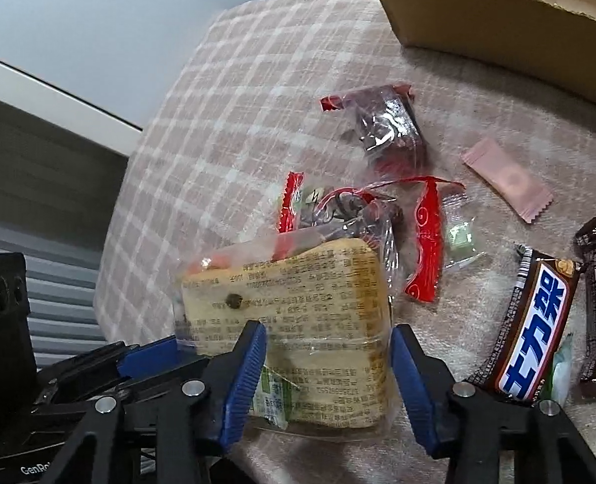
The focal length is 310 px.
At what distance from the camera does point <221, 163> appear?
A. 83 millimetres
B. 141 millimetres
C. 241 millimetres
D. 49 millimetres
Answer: C.
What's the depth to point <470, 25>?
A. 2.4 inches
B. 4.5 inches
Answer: B.
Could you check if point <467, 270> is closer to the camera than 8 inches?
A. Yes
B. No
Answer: A.
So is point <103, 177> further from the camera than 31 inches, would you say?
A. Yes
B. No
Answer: B.
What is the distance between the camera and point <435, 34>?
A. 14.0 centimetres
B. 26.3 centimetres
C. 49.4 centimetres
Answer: A.
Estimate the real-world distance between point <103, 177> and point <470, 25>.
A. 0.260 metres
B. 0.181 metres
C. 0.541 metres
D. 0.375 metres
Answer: C.
